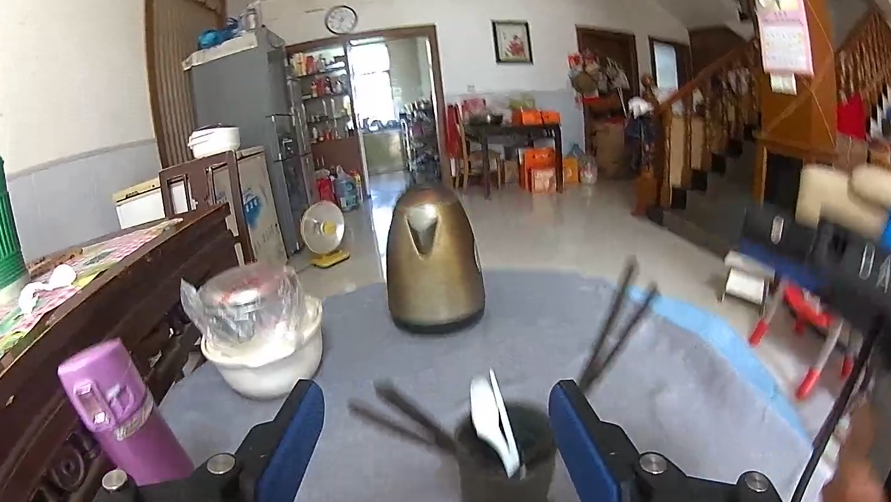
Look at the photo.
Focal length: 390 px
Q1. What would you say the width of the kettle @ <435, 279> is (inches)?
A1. 5.4

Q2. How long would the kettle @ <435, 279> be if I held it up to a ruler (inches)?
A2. 8.6

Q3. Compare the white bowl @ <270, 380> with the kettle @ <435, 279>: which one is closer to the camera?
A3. white bowl

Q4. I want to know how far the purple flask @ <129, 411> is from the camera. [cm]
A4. 20.4

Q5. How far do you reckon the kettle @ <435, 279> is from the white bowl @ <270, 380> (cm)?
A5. 27.1

